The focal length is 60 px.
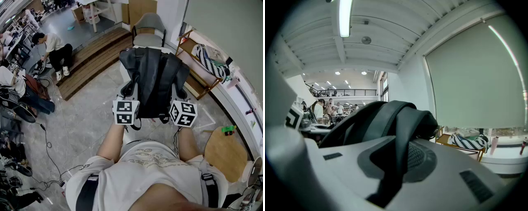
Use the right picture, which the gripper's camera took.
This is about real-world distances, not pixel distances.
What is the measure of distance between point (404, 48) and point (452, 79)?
1.549 metres

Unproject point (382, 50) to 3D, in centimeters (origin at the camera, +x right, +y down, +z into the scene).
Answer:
(-46.0, -160.3, 147.0)

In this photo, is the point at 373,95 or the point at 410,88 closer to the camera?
the point at 410,88

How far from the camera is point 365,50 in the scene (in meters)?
1.344

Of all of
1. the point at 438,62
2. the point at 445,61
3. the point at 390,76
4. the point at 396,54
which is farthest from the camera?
the point at 390,76

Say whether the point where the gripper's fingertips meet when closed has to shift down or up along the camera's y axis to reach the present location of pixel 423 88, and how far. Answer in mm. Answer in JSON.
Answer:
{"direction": "up", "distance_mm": 417}

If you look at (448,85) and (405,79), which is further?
(405,79)

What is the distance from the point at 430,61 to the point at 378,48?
148.5cm

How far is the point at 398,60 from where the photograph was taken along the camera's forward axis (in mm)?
1928

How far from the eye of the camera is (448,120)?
100.1 cm

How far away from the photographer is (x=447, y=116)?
1019 mm

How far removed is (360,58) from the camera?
1592mm

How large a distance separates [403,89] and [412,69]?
2.388 feet

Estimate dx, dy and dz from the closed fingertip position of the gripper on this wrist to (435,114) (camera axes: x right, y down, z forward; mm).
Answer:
(846, 158, 1149)

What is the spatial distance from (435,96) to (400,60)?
1709 mm

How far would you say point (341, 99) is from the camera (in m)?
5.051

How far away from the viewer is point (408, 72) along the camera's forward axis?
5.870 feet

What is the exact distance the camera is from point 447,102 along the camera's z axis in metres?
1.017

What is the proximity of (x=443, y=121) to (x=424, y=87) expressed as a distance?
0.842 meters

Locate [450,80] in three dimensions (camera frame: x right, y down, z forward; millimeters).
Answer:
(1013, -467, 933)

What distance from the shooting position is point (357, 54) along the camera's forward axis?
1373 mm

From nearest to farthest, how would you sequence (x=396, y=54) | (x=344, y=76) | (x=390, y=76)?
(x=396, y=54), (x=390, y=76), (x=344, y=76)

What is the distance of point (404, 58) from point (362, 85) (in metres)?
5.562

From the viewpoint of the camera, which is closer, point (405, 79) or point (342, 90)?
point (405, 79)

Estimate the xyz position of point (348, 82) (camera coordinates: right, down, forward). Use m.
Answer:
(-4.960, -2.246, 5.090)

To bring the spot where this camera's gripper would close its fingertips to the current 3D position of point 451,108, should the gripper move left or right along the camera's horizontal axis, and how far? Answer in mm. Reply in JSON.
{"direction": "right", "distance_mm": 1017}

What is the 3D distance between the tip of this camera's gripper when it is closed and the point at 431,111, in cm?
131.7
